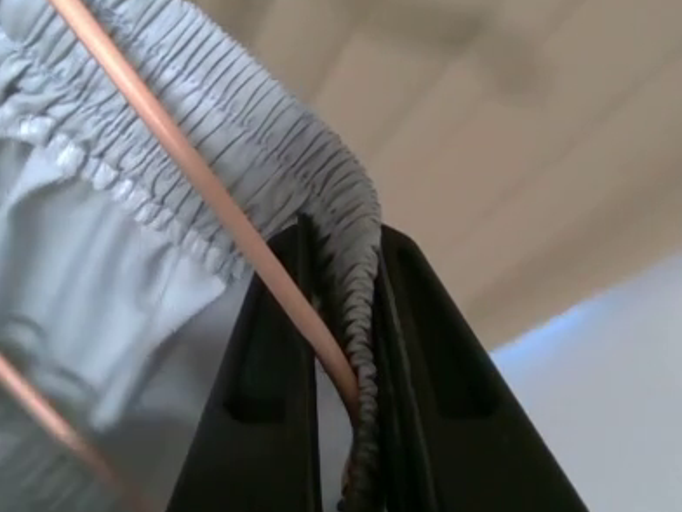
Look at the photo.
Find which of point (367,86) and point (660,154) lies farther from the camera. Format: JSON
=> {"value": "point (660,154)"}
Could you estimate how far point (639,192) is from the camera, in metres? Format: JSON
=> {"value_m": 0.773}
Which is nearest the camera out of point (641,47) and point (630,298)? Format: JSON
=> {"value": "point (641,47)"}
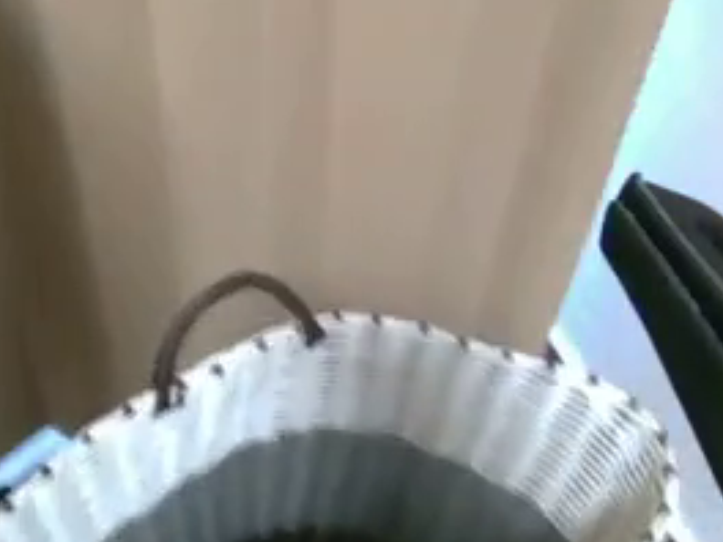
Could you estimate how far point (245,444) is from the camera, in metres? Format: JSON
=> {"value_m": 0.762}
Which is nearest the camera out of point (483,403) and point (675,165)? Format: JSON
=> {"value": "point (483,403)"}
